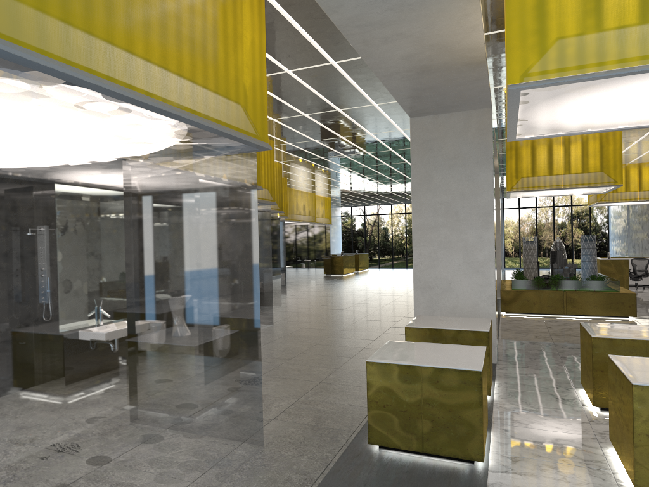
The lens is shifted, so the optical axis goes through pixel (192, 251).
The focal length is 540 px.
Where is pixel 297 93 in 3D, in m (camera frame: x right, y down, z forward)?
(2.30, -3.46, 11.84)

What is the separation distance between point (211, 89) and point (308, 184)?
85.2ft

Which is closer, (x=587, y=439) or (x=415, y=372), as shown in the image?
(x=415, y=372)

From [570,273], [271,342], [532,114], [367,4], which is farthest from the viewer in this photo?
[570,273]

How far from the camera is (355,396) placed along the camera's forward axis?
9.20 metres

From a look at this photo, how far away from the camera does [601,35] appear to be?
5.03 metres

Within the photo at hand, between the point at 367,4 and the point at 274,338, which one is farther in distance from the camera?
the point at 274,338

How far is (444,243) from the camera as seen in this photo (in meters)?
11.8

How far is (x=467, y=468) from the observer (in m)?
6.24

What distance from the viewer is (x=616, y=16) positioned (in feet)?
16.3

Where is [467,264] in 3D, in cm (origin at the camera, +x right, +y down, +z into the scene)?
(588, 26, 1159)

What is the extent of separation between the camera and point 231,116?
6.09 m

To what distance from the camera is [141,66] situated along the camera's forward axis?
4.60 metres

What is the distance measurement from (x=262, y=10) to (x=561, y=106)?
3717mm

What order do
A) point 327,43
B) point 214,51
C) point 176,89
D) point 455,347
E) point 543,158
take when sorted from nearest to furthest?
point 176,89
point 214,51
point 455,347
point 327,43
point 543,158

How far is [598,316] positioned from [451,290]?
9.40 m

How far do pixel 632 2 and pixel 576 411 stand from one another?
5946 millimetres

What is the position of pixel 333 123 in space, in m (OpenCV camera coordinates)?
(3.89, -3.54, 14.92)

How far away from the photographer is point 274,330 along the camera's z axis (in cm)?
1626

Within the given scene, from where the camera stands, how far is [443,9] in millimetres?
6393

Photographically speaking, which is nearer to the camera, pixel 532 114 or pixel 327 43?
pixel 532 114

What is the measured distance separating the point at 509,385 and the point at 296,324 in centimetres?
799

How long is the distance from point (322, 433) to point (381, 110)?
932cm
